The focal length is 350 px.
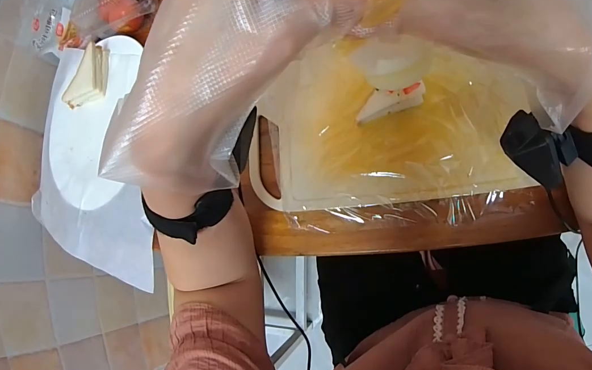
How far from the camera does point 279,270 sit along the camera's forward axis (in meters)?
1.126

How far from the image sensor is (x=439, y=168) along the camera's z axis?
12.53 inches

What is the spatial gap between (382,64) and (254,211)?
22.5 centimetres

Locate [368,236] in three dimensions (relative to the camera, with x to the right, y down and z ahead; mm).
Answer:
(71, 51, 341)

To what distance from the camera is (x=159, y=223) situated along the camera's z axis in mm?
214

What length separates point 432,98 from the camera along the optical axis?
32.3cm

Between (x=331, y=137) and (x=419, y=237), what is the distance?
13.4 cm

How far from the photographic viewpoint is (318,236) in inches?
13.94

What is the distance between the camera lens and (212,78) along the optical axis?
13.6 centimetres

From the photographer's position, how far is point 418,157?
12.83 inches

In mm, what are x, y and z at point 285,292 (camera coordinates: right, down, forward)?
(-43, 343, 1094)

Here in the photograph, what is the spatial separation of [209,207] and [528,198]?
294mm

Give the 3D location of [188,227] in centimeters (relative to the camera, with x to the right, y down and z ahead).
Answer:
(-6.8, 2.7, 21.2)

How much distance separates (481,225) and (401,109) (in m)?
0.142

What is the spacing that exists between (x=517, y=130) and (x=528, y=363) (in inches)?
6.49

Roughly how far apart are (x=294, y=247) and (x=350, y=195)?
8.1 cm

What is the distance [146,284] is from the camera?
16.76 inches

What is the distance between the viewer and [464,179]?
309 millimetres
